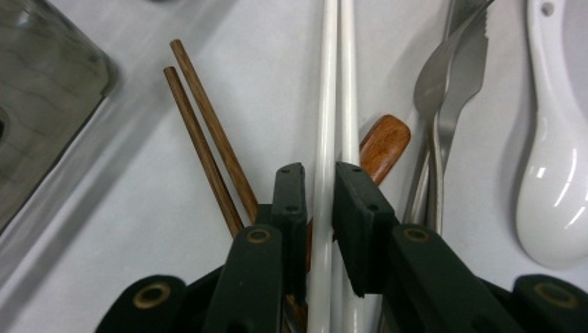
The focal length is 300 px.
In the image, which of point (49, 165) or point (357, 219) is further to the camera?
point (49, 165)

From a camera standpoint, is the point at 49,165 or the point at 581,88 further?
the point at 581,88

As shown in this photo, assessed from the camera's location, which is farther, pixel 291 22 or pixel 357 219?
pixel 291 22

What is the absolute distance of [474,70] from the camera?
0.134m

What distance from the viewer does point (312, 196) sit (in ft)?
0.364

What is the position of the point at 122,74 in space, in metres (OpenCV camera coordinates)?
(-0.072, -0.039, 0.126)

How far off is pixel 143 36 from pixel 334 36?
8.2 cm

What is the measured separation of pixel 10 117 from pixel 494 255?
0.605ft

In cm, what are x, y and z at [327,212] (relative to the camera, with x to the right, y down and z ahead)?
(1.1, 1.5, 10.0)

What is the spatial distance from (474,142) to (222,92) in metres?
0.114

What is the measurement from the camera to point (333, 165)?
0.359 ft

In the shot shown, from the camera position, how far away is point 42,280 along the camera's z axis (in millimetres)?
115

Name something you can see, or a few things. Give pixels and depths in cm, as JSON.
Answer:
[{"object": "brown wooden handle", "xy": [384, 143], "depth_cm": 12.3}]

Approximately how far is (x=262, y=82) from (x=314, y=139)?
34 millimetres

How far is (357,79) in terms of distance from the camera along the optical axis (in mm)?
131

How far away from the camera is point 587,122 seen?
129 mm

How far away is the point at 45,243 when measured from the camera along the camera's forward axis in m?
0.117

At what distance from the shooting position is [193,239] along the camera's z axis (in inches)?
4.78
